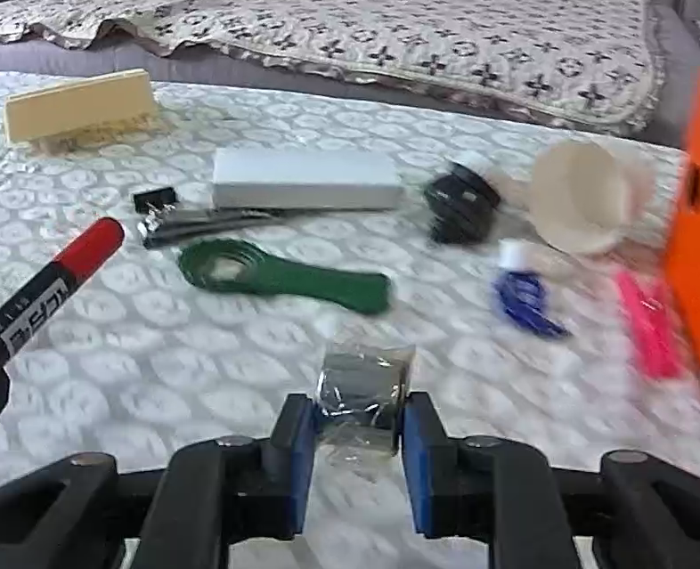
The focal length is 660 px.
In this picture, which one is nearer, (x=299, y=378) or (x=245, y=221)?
(x=299, y=378)

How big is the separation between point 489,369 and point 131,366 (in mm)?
131

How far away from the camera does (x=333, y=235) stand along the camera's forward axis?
1.020ft

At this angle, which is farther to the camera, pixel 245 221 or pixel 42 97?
pixel 42 97

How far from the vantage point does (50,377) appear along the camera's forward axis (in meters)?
0.227

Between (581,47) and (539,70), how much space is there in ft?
0.264

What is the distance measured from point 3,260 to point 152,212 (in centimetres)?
7.9

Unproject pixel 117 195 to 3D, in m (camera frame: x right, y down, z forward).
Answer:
(-0.126, -0.048, 0.342)

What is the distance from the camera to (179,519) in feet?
0.237

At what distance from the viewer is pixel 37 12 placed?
944 mm

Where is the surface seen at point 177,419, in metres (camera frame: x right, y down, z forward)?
(-0.058, 0.045, 0.214)

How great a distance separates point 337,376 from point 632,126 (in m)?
0.683

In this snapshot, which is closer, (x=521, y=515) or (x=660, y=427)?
(x=521, y=515)

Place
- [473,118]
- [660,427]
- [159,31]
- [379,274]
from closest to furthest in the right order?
[660,427] < [379,274] < [473,118] < [159,31]

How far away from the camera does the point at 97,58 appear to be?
2.770ft

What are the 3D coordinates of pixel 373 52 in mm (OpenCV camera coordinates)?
(28, -278, 766)

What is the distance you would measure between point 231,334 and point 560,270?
0.146 metres

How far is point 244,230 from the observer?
31.5 centimetres

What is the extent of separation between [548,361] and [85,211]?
9.49 inches

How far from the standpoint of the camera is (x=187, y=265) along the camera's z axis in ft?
0.928

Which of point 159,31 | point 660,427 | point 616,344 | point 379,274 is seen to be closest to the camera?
point 660,427

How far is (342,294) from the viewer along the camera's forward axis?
269 mm

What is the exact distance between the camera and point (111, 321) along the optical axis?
0.256 m
